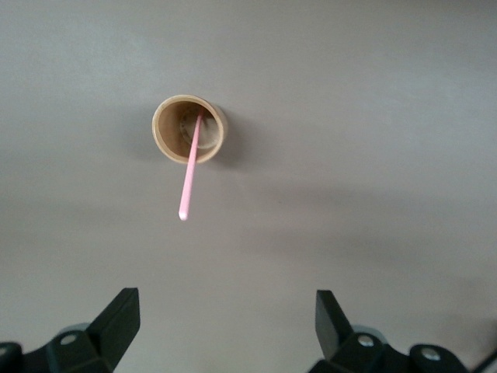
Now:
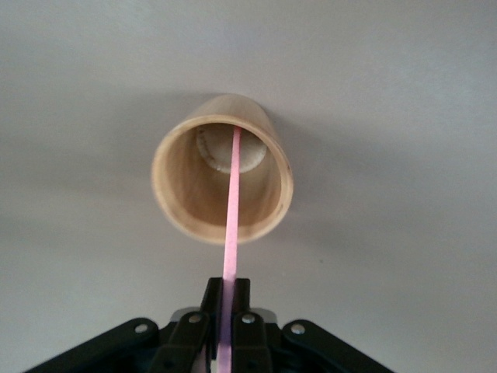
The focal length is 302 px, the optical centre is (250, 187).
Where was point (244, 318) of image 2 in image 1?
on the gripper
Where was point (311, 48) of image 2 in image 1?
[239, 64]
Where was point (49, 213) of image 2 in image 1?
[96, 186]
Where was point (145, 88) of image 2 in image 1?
[150, 99]
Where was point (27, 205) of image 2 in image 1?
[83, 182]
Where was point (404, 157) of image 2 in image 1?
[309, 119]
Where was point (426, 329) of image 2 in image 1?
[362, 245]
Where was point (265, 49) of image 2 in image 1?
[213, 68]
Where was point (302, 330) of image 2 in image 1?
on the gripper
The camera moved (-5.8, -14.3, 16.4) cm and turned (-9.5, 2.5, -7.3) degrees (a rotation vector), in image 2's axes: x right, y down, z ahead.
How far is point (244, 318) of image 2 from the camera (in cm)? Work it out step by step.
Same point in image 1: it moves with the camera, so can't triangulate
Estimated depth ≈ 11.7 cm
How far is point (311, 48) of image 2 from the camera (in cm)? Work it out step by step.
Same point in image 1: (239, 64)
Lens distortion: small
With the camera's turn undone = (239, 64) rotated by (9.5, -2.5, 7.3) degrees = (245, -1)
Disparity in x = 245 - 311 = -66 px
Pixels from centre = 245 - 250 = -5 px
Depth = (focal length × move right - pixels from centre × move ahead) / disparity = (302 × (-5.8) - (-5) × 16.4) / (-66) = (-1751.6 - (-82)) / (-66) = -1669.6 / (-66) = 25.3 cm
